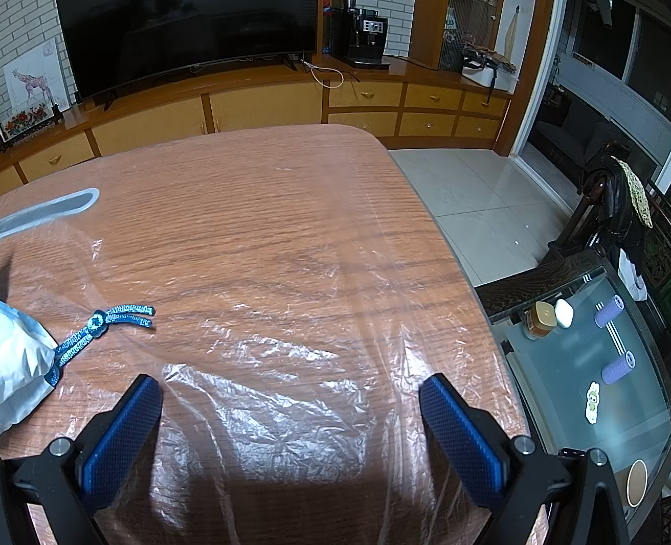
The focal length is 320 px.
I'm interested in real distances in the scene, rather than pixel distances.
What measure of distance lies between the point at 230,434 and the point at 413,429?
6.5 centimetres

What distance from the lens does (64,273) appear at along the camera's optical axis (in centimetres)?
12.5

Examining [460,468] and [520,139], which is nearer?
[460,468]

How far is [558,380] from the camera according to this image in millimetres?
406

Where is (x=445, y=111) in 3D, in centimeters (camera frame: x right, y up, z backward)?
(70.0, 98.7, -167.3)

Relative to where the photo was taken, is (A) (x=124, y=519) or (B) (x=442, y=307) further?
(B) (x=442, y=307)

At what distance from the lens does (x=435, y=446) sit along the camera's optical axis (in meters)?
0.097

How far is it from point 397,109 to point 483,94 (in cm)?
66.8

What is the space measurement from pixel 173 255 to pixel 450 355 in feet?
0.443

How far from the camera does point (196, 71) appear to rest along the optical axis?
1.222 m

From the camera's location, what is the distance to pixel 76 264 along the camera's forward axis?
0.130 meters

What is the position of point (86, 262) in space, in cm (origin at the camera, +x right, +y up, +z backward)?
(-13.3, 0.8, -13.1)

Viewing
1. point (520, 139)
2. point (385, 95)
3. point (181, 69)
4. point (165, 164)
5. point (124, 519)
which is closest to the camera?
point (124, 519)

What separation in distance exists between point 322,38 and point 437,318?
173.8 centimetres

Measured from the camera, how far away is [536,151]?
2244 mm

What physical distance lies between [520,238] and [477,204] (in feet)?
0.950

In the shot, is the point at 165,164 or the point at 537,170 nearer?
the point at 165,164

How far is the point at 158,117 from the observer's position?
3.648 ft

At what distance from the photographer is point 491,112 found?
5.811ft

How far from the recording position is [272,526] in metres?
0.075

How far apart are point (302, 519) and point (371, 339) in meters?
0.073

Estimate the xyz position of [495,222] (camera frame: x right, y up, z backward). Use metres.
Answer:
(0.819, 0.261, -1.449)

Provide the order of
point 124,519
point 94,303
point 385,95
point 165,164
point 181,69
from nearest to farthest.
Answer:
point 124,519 → point 94,303 → point 165,164 → point 181,69 → point 385,95
